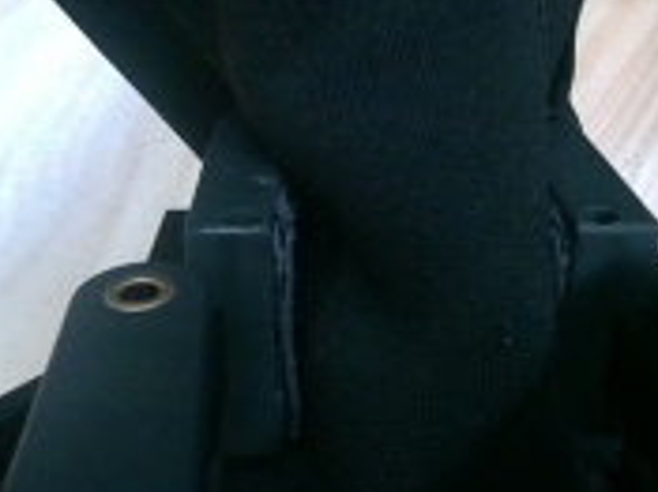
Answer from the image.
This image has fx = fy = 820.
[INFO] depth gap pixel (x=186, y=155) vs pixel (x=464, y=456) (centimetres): 18
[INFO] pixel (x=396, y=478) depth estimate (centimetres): 9
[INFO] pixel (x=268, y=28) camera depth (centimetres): 9
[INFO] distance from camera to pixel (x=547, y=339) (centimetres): 8
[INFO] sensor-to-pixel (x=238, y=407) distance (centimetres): 9
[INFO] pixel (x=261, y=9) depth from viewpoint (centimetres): 9
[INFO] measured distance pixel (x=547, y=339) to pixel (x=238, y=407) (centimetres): 3
